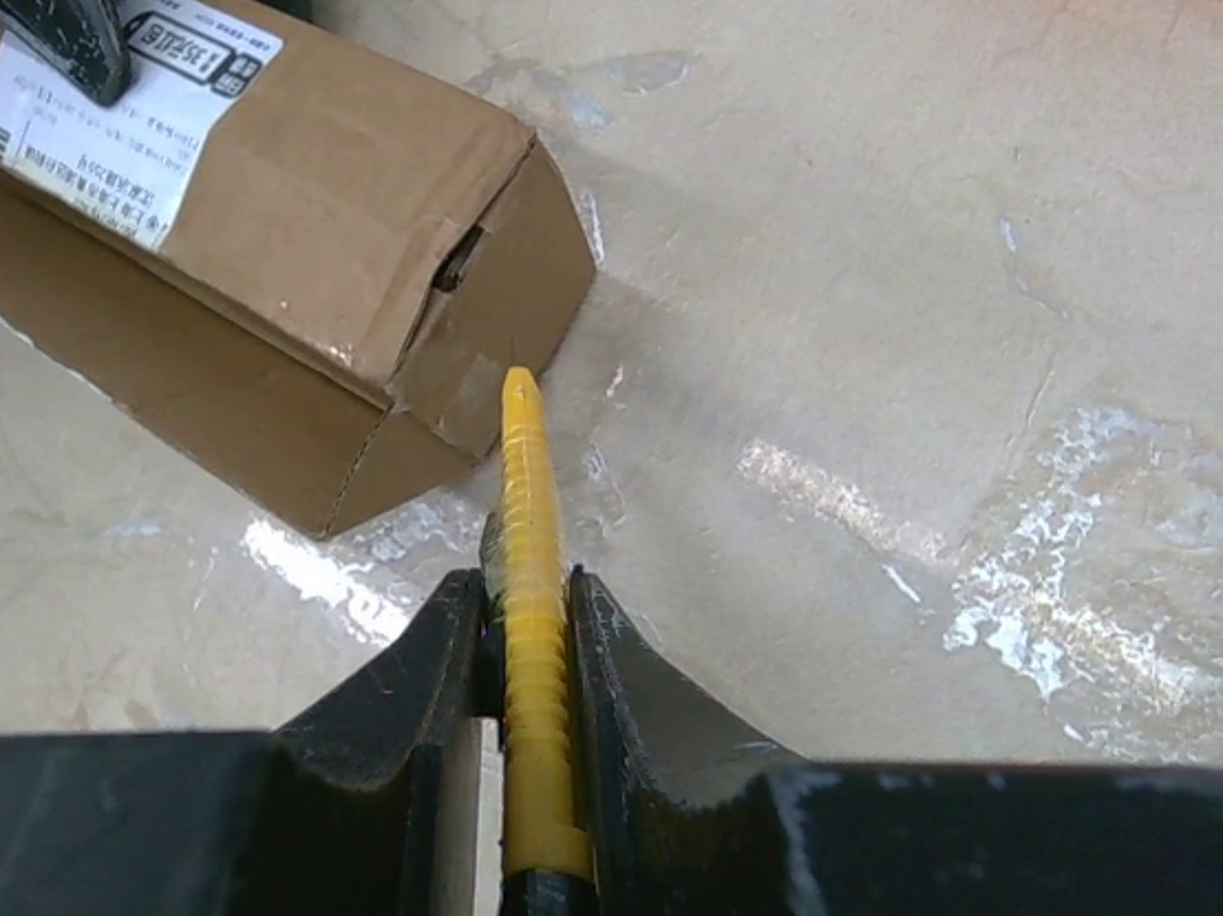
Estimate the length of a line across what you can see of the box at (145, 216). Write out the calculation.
Actual span ≈ 10.5 cm
Endpoints: (53, 354), (280, 14)
Apparent span = √((280 - 53)² + (354 - 14)²) = 409 px
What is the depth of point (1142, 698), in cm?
21.4
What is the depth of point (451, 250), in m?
0.187
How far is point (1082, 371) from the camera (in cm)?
22.6
